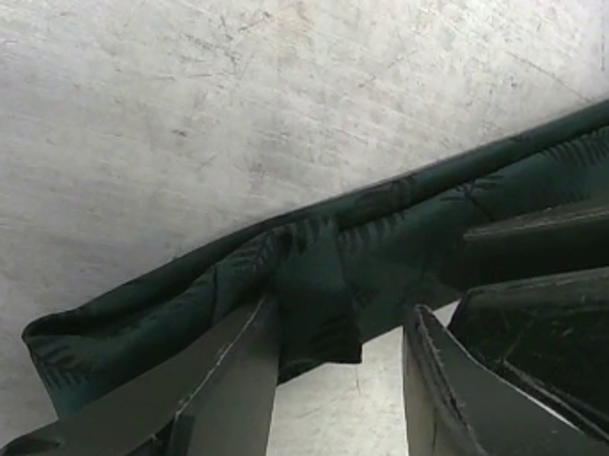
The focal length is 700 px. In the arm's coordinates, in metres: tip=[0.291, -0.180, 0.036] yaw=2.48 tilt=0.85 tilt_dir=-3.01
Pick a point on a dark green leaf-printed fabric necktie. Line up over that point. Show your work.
Dark green leaf-printed fabric necktie: at (341, 263)
Where the gripper would land: (303, 297)
Error right in the picture ≈ 0.011 m
Error up in the picture ≈ 0.005 m
Picture right, in the arm's axes = (cos(yaw), sin(yaw)) = (cos(2.48), sin(2.48)) = (-0.789, 0.614)
Picture up, in the arm's axes = (-sin(yaw), cos(yaw)) = (-0.614, -0.789)
Move = error right × picture right + error up × picture up = 0.011 × (-0.789, 0.614) + 0.005 × (-0.614, -0.789) = (-0.012, 0.003) m
New position = tip + move = (0.291, -0.180) + (-0.012, 0.003) = (0.279, -0.177) m
Length of the move = √((-0.012)² + 0.003²) = 0.012 m
Lined up to begin with (within 0.02 m)? 0.012 < 0.02, so yes
